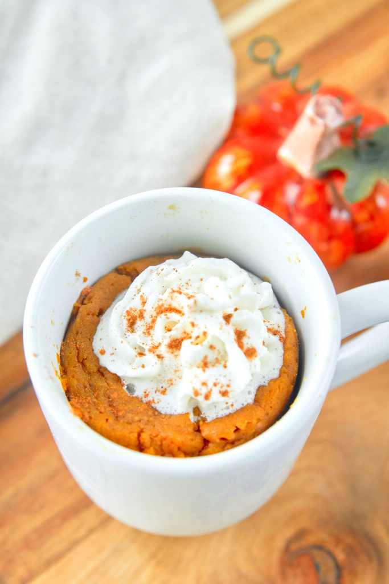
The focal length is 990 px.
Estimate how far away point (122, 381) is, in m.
0.298
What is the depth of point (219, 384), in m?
0.290
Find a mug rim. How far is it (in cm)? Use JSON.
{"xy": [197, 460], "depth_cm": 26.7}
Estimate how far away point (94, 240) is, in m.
0.304
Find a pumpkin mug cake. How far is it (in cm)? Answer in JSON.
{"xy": [179, 355], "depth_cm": 29.6}
